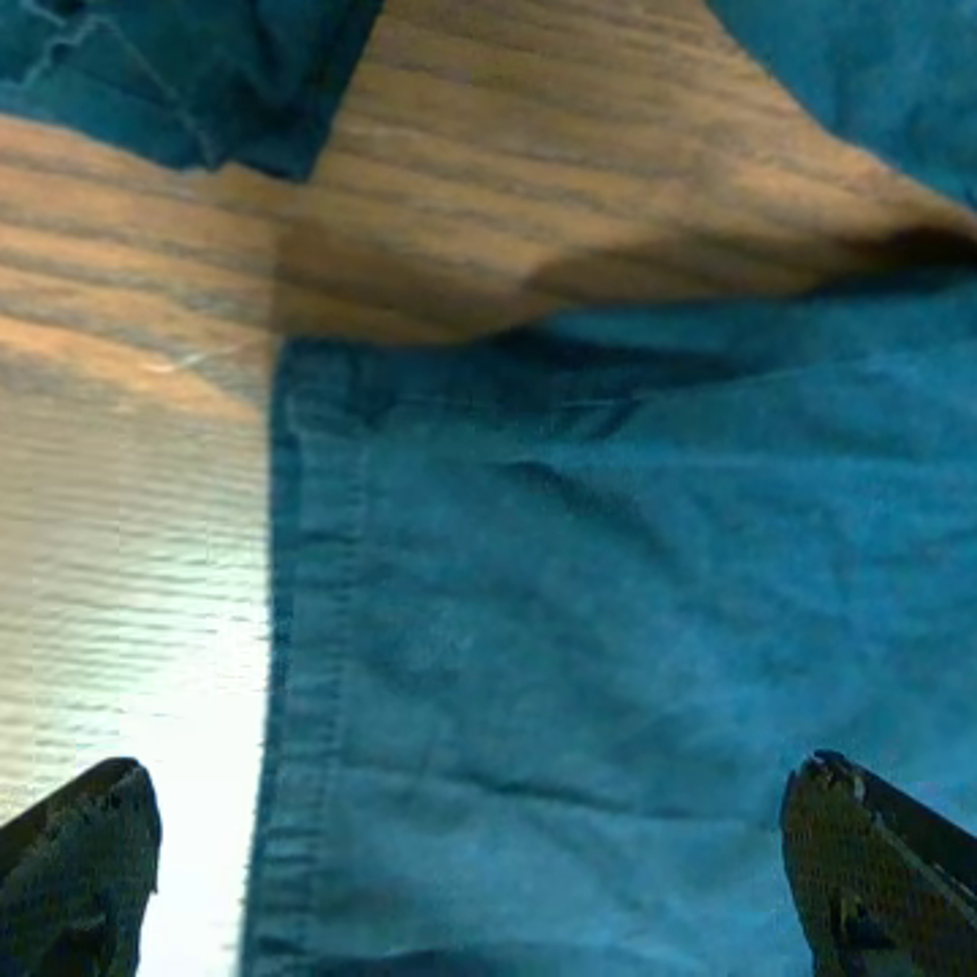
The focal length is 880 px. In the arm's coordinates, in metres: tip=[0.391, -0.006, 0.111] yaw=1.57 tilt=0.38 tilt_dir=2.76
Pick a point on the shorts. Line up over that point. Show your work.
Shorts: at (685, 625)
Where the gripper would land: (396, 578)
Gap right in the image ≈ 0.074 m
Gap up in the image ≈ -0.014 m
Image right, in the arm's axes = (cos(yaw), sin(yaw)) = (cos(1.57), sin(1.57)) = (0.001, 1.000)
Image up, in the arm's axes = (-sin(yaw), cos(yaw)) = (-1.000, 0.001)
Move = gap right × image right + gap up × image up = 0.074 × (0.001, 1.000) + (-0.014) × (-1.000, 0.001) = (0.014, 0.074) m
New position = tip + move = (0.391, -0.006) + (0.014, 0.074) = (0.405, 0.068) m
Length of the move = √(0.014² + 0.074²) = 0.075 m
Lined up already (within 0.02 m)? 0.075 ≥ 0.02, so no
